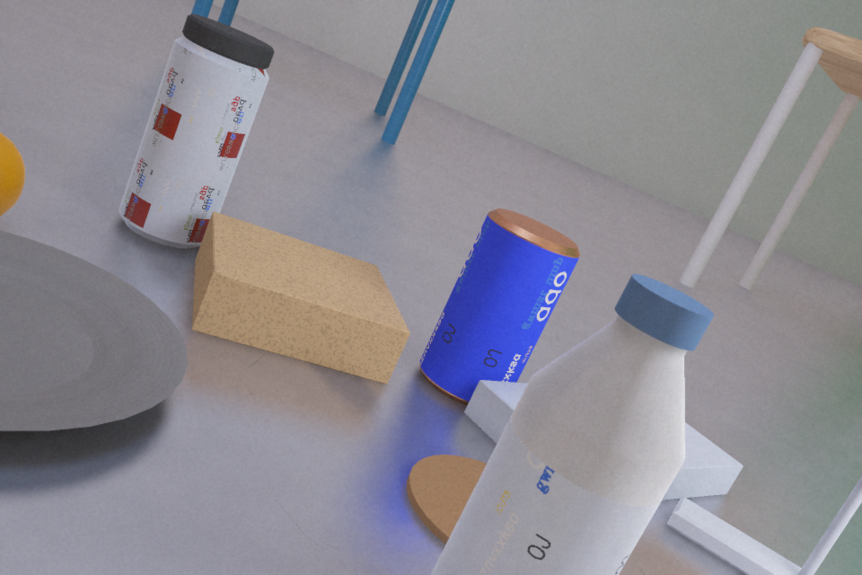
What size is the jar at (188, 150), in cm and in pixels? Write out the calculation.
Real size: about 15.4 cm
Opposite edges: (155, 241), (233, 28)
Size in pixels = sqrt((233 - 155)^2 + (241 - 28)^2) = 227 px
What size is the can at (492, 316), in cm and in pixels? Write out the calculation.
Real size: about 13.0 cm
Opposite edges: (451, 399), (540, 222)
Size in pixels = sqrt((540 - 451)^2 + (399 - 222)^2) = 198 px
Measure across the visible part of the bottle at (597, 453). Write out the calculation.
Real size: about 5.7 cm
Opposite edges: (514, 411), (667, 489)
Size in pixels = sqrt((667 - 514)^2 + (489 - 411)^2) = 172 px
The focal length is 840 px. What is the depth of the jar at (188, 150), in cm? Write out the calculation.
Depth = focal length * real size / size in pixels = 840 * 15.4 / 227 = 57.0 cm
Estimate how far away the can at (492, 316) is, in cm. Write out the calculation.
Depth = focal length * real size / size in pixels = 840 * 13.0 / 198 = 55.2 cm
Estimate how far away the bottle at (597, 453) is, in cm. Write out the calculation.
Depth = focal length * real size / size in pixels = 840 * 5.7 / 172 = 27.8 cm
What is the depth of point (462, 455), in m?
0.481
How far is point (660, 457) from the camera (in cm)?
27.2
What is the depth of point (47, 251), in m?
0.465
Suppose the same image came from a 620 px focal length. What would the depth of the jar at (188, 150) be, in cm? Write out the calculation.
Depth = focal length * real size / size in pixels = 620 * 15.4 / 227 = 42.1 cm
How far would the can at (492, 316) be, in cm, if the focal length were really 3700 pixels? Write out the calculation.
Depth = focal length * real size / size in pixels = 3700 * 13.0 / 198 = 242.9 cm
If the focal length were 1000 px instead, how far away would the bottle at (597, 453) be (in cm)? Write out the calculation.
Depth = focal length * real size / size in pixels = 1000 * 5.7 / 172 = 33.1 cm
